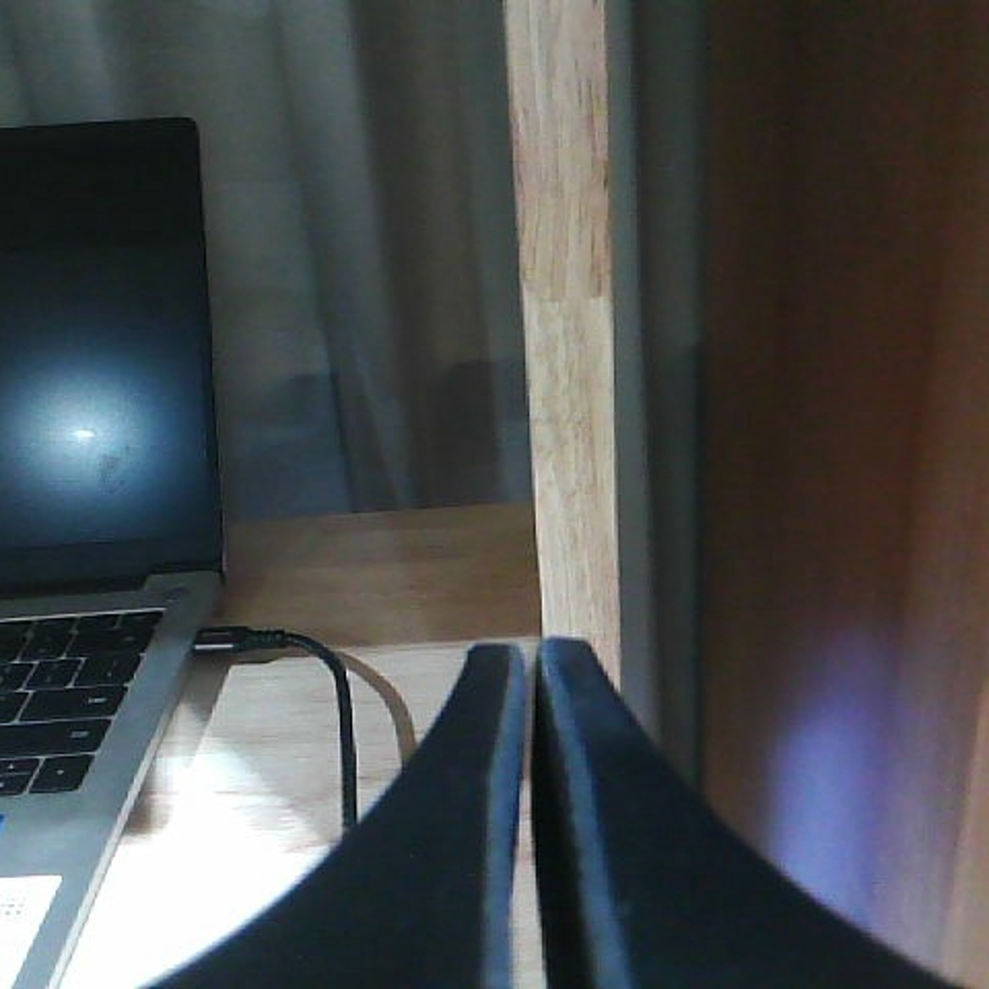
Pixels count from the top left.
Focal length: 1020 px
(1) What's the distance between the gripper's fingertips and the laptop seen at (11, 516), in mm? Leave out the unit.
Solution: 431
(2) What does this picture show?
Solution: A gripper's two dark fingers reach over a light wooden surface beside an open laptop with a cable plugged into its side, with curtains behind.
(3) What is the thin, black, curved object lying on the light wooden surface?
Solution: A cable
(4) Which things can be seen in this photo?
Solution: Laptop, cable, wooden surface, wooden post, curtains, gripper fingers
